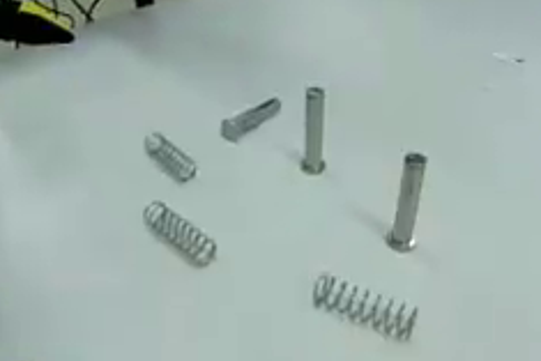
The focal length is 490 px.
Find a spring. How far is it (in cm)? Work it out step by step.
Pixel: (360, 306)
Opposite edges: (313, 288), (412, 326)
Size in the image = sqrt((412 - 313)**2 + (326 - 288)**2) = 106 px
Real size ~ 5.3 cm
Distance from the camera = focal length * real size / size in the image = 490 * 5.3 / 106 = 24.5 cm
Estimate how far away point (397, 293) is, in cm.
24.3
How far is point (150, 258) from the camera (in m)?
0.265
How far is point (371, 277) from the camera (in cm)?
25.4
